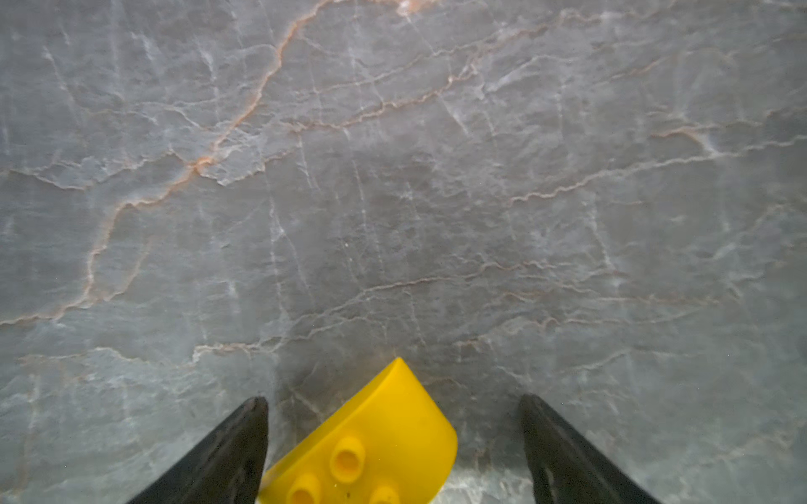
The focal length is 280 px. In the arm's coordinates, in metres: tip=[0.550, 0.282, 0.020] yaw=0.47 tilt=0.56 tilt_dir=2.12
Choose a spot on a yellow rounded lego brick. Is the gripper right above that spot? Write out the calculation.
Yellow rounded lego brick: at (371, 445)
Where the gripper would land: (397, 412)
Gap right in the image: about -0.008 m
Gap up in the image: about -0.004 m
Image right, in the arm's axes = (cos(yaw), sin(yaw)) = (cos(0.47), sin(0.47)) = (0.892, 0.453)
Image up, in the arm's axes = (-sin(yaw), cos(yaw)) = (-0.453, 0.892)
Move = gap right * image right + gap up * image up = -0.008 * (0.892, 0.453) + (-0.004) * (-0.453, 0.892) = (-0.005, -0.007) m
Goal = tip + move = (0.550, 0.282) + (-0.005, -0.007) = (0.545, 0.275) m
Distance to move = sqrt((-0.005)^2 + (-0.007)^2) = 0.009 m
Lined up (within 0.02 m)? 0.009 < 0.02, so yes
